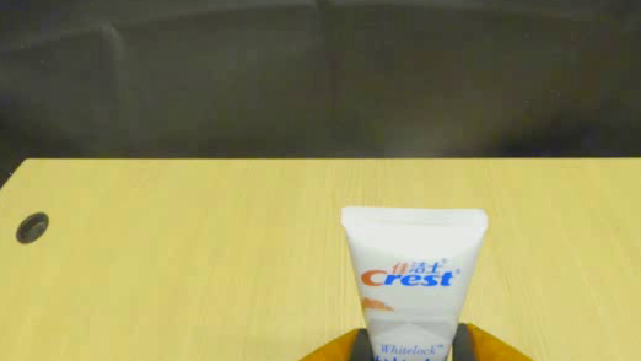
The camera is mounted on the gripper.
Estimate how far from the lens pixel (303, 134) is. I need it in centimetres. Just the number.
57.4
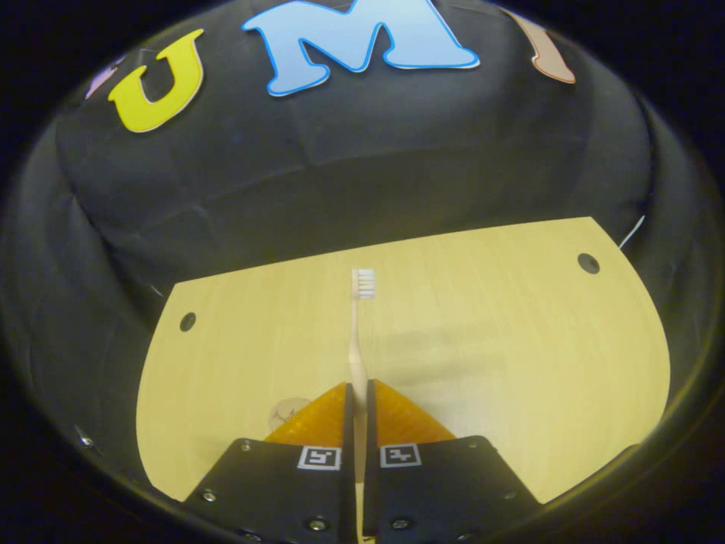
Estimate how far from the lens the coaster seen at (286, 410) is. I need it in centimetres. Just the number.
27.2
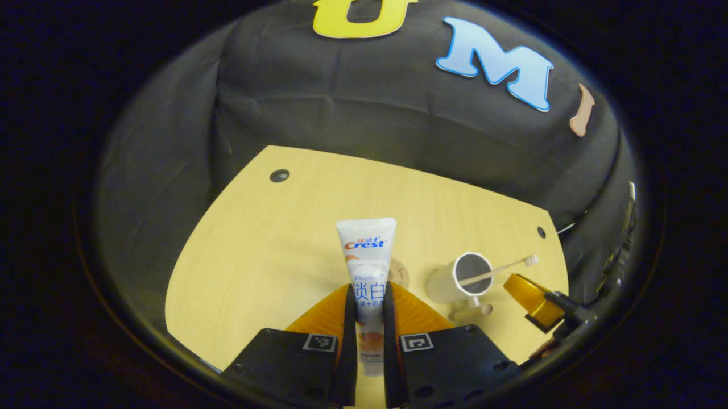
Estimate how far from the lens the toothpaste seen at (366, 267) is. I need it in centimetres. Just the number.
12.0
